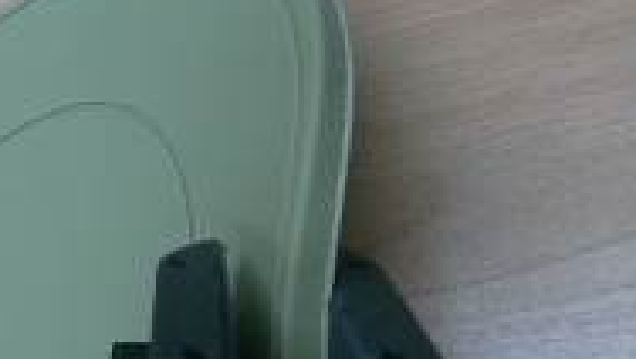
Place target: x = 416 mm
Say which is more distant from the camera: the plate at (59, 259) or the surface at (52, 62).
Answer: surface at (52, 62)
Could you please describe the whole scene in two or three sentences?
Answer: A sage-green, plate-like item with a raised rim fills the left half of the view, with thin dark curved lines across its surface. Two dark gripper fingers reach in from the bottom, one on each side of the rim. To the right is a light brown surface with a wood grain.
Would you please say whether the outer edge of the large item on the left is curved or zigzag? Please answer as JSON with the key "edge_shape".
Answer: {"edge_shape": "curved"}
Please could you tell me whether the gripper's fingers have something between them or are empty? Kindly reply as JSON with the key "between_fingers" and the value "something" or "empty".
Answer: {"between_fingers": "something"}
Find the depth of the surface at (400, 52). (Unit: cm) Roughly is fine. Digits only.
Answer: 14
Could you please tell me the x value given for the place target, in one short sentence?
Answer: The place target's x value is 416 mm.
